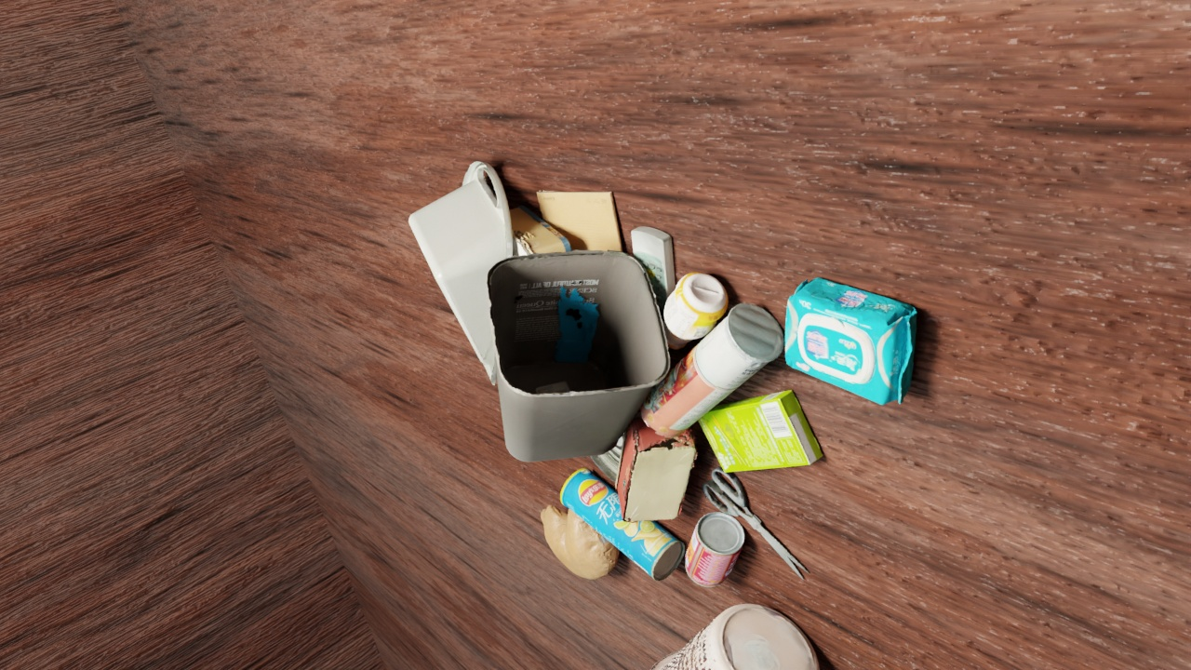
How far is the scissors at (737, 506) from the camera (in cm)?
110.2
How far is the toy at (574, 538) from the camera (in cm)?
148.4
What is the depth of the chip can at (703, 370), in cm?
99.2
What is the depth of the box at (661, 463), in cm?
114.4
